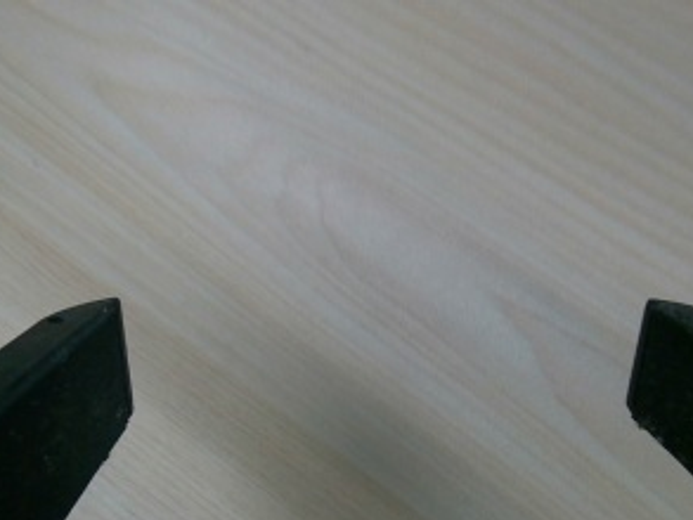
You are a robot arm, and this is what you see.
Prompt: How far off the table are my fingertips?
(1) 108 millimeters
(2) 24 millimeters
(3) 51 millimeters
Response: 3

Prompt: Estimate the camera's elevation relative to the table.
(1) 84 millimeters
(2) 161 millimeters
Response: 2

